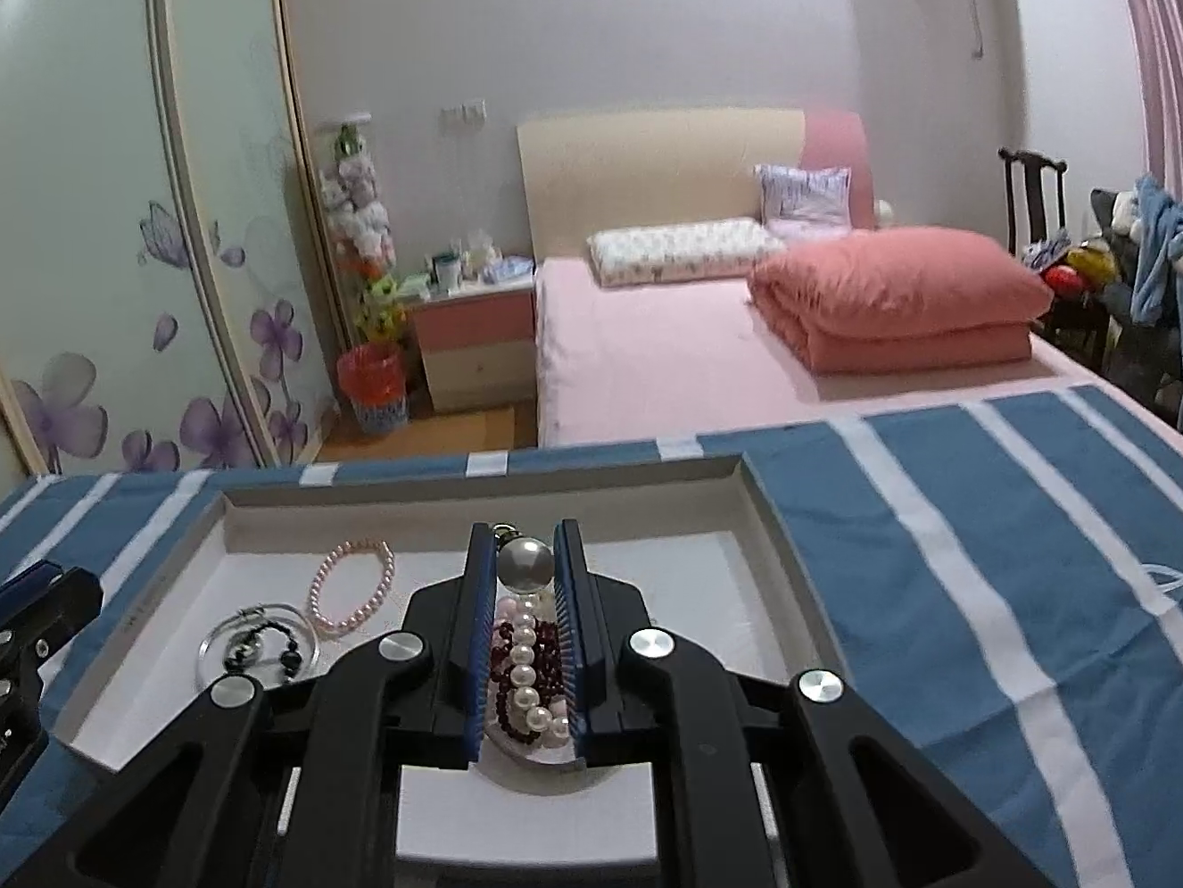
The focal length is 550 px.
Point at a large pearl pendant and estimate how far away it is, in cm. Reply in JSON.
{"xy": [524, 564], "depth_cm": 12.2}
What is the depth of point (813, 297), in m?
1.04
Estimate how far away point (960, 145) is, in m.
1.80
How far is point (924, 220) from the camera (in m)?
1.98
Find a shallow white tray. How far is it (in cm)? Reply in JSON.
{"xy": [780, 545], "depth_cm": 22.4}
